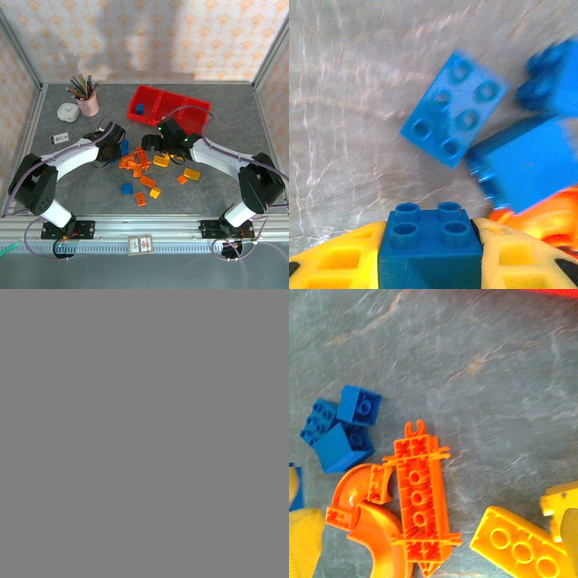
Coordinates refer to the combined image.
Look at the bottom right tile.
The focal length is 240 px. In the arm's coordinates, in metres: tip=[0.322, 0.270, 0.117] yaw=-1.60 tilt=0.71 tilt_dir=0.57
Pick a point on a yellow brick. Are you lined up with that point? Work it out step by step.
Yellow brick: at (518, 547)
Going straight down, the gripper lands at: (498, 490)
Gap right in the image ≈ 0.016 m
Gap up in the image ≈ -0.035 m
Image right, in the arm's axes = (cos(yaw), sin(yaw)) = (cos(-1.60), sin(-1.60)) = (-0.029, -1.000)
Image up, in the arm's axes = (-sin(yaw), cos(yaw)) = (1.000, -0.029)
Move = gap right × image right + gap up × image up = 0.016 × (-0.029, -1.000) + (-0.035) × (1.000, -0.029) = (-0.035, -0.015) m
Goal = tip + move = (0.322, 0.270) + (-0.035, -0.015) = (0.287, 0.255) m
Distance to move = √((-0.035)² + (-0.015)²) = 0.038 m
Lined up (within 0.02 m)? 0.038 ≥ 0.02, so no
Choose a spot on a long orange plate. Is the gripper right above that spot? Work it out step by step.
Long orange plate: at (421, 497)
Going straight down, the gripper lands at: (498, 490)
Gap right in the image ≈ -0.059 m
Gap up in the image ≈ -0.007 m
Image right, in the arm's axes = (cos(yaw), sin(yaw)) = (cos(-1.60), sin(-1.60)) = (-0.029, -1.000)
Image up, in the arm's axes = (-sin(yaw), cos(yaw)) = (1.000, -0.029)
Move = gap right × image right + gap up × image up = -0.059 × (-0.029, -1.000) + (-0.007) × (1.000, -0.029) = (-0.005, 0.059) m
Goal = tip + move = (0.322, 0.270) + (-0.005, 0.059) = (0.317, 0.329) m
Distance to move = √((-0.005)² + 0.059²) = 0.059 m
Lined up (within 0.02 m)? 0.059 ≥ 0.02, so no
